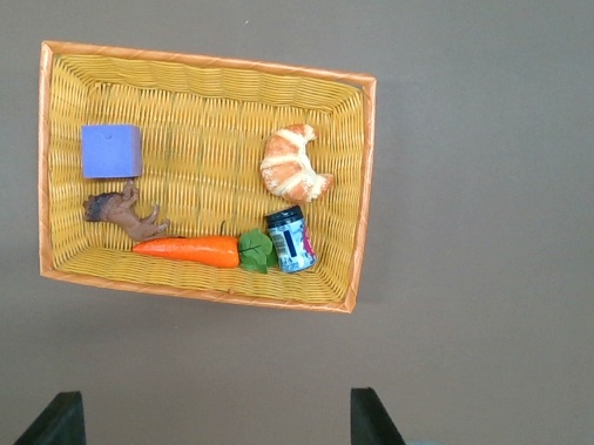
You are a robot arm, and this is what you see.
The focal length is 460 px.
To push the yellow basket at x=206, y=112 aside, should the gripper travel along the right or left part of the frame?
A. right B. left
B. left
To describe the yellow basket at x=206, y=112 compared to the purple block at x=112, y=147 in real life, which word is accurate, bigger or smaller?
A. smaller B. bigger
B. bigger
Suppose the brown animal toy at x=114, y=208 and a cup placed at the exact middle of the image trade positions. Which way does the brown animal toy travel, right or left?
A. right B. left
A. right
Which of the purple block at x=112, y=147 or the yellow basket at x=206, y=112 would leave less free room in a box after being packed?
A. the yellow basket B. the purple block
A. the yellow basket
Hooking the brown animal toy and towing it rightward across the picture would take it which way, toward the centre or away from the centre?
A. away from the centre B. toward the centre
B. toward the centre
